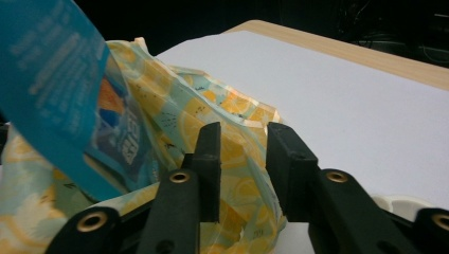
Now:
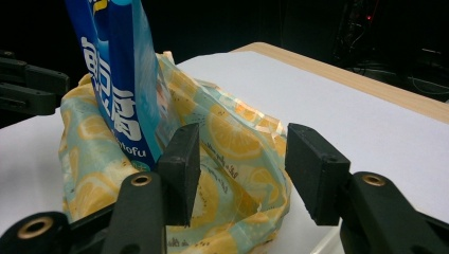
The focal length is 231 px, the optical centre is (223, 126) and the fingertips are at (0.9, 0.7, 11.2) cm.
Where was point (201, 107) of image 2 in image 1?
[173, 104]
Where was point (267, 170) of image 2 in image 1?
[255, 181]
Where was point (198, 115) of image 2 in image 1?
[168, 115]
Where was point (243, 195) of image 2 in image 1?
[228, 210]
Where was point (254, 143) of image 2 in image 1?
[238, 148]
